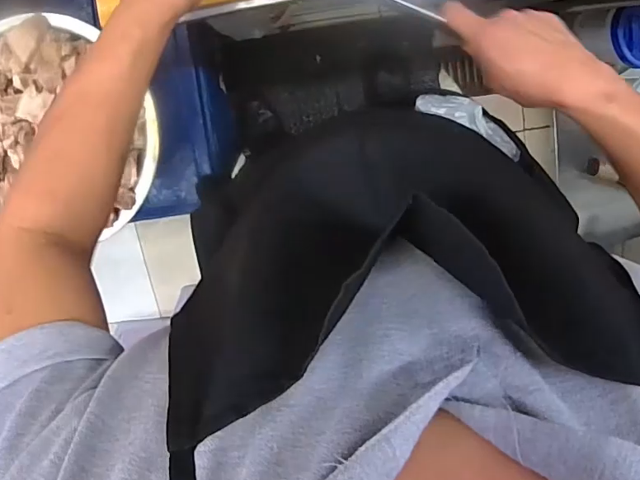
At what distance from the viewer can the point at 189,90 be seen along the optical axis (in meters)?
0.81

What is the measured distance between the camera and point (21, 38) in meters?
0.56

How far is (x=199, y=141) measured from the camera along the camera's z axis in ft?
2.73

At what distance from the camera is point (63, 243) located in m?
0.29

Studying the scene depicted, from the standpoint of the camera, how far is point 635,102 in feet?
1.06

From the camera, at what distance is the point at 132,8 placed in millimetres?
377

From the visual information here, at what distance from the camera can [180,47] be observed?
796 mm

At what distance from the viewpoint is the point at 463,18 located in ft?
1.29
